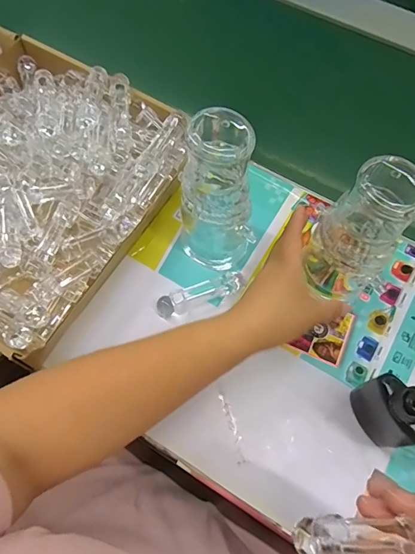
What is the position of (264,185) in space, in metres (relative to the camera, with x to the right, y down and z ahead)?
(0.069, -0.110, 0.508)

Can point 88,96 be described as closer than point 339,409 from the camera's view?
No

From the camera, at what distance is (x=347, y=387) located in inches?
16.45

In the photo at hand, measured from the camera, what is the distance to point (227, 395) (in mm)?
414

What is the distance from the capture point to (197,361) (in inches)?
13.43

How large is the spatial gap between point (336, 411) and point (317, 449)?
1.61 inches

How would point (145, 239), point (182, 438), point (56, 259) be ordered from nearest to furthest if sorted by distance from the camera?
point (182, 438)
point (56, 259)
point (145, 239)

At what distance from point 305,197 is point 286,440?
27.2 cm

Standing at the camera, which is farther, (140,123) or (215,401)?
(140,123)

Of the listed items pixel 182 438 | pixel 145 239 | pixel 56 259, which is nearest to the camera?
pixel 182 438

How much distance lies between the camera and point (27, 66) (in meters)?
0.528

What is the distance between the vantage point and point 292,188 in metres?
0.507

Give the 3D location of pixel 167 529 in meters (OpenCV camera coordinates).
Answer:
(-0.039, 0.243, 0.405)

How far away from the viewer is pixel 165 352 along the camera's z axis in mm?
334

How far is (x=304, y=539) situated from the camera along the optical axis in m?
0.242

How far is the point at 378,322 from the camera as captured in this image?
0.447 metres

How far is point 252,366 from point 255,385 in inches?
0.75

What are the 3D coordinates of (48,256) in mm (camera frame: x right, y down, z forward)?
(-165, -21, 435)

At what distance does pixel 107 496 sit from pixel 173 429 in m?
0.103

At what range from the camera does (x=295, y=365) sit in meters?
0.427

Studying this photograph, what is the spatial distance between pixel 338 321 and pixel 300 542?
0.803 ft

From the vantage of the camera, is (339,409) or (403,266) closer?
(339,409)

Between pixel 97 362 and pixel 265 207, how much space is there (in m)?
0.278
